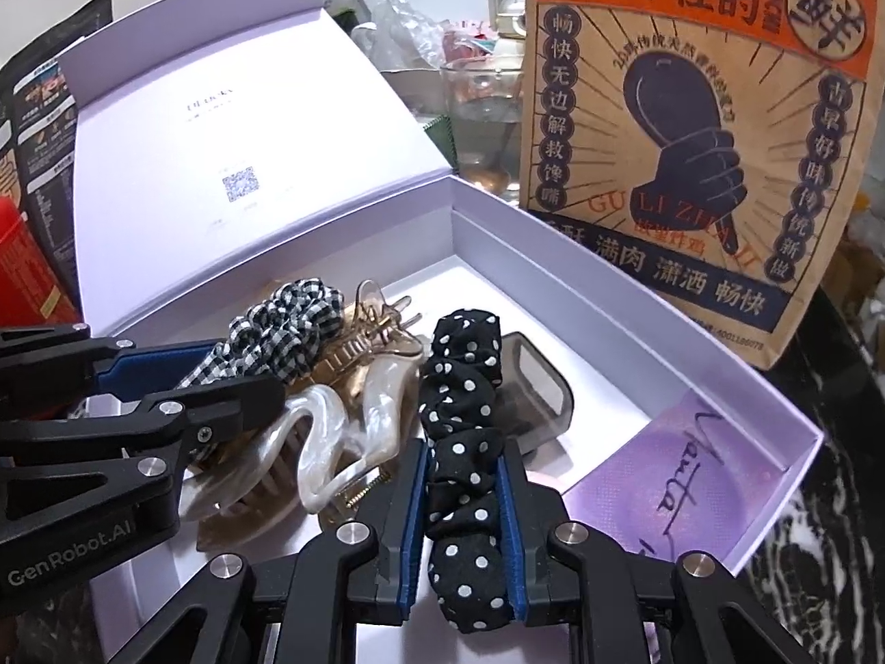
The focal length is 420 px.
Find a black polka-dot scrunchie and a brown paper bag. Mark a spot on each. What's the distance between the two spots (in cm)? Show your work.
Black polka-dot scrunchie: pixel (460, 381), depth ~ 12.0 cm
Brown paper bag: pixel (710, 20), depth ~ 9.9 cm
Gap in the image plane ~ 15.7 cm
Depth gap = 12.0 - 9.9 = 2.1 cm
Total distance = sqrt(gap in the image plane**2 + depth gap**2) = sqrt(15.7**2 + 2.1**2) = 15.8 cm
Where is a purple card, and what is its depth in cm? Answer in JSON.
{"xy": [688, 483], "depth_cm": 11.6}
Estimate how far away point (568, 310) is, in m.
0.187
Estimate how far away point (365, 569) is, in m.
0.070
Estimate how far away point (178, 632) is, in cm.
4.6
